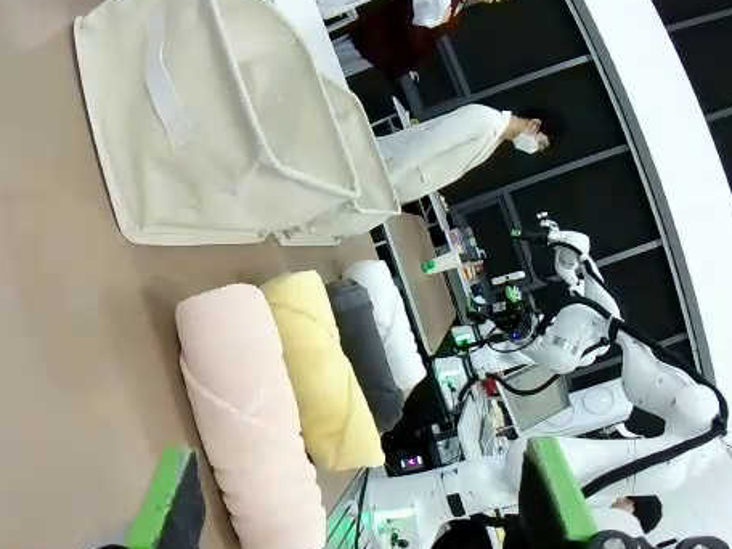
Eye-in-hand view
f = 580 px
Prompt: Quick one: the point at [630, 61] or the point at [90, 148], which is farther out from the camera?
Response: The point at [630, 61].

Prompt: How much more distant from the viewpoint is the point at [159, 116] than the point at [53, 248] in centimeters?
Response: 6.5 centimeters.

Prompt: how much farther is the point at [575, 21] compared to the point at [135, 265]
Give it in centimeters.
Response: 367.7 centimeters.

